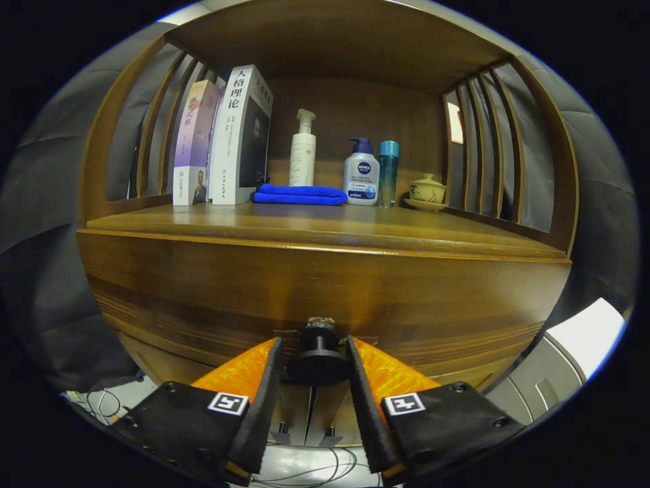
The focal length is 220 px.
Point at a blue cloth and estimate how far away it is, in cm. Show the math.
Location: (303, 195)
Edges: (253, 193), (346, 196)
Span in the image = sqrt((346 - 253)^2 + (196 - 193)^2) = 93 px
Physical span ≈ 13.7 cm
Depth = focal length * physical span / span in the image = 220 * 13.7 / 93 = 32.4 cm
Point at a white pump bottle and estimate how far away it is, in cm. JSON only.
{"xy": [303, 139], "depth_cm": 33.5}
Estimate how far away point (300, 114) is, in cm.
32.8
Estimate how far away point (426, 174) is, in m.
0.39
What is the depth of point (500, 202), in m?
0.26
